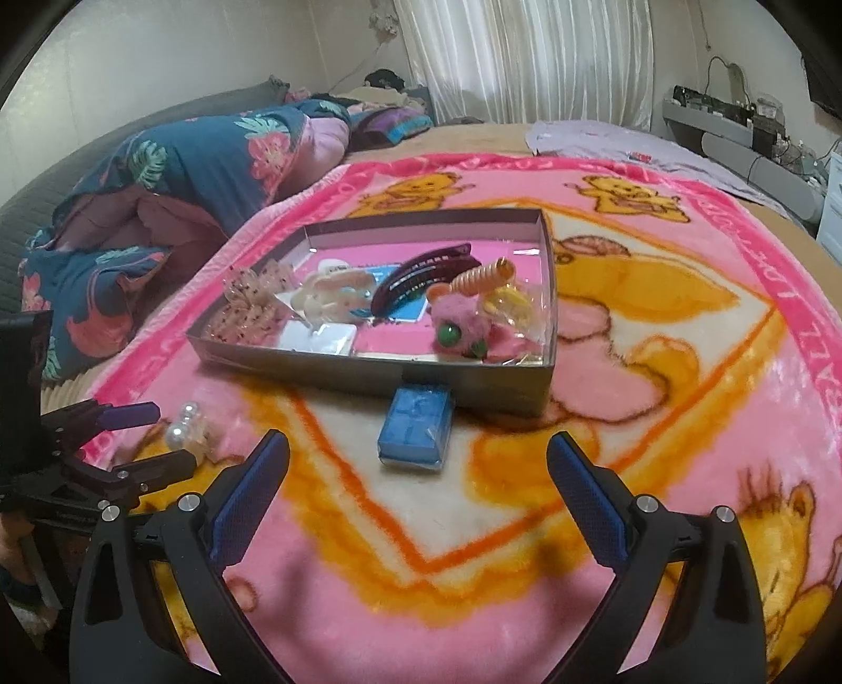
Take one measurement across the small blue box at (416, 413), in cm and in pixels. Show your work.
Actual size: about 4.4 cm
Edge pixels: (409, 467), (421, 385)
Apparent size = sqrt((421 - 409)^2 + (467 - 385)^2) = 83 px
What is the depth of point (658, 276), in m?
0.244
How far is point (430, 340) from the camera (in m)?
0.231
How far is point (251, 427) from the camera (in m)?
0.199
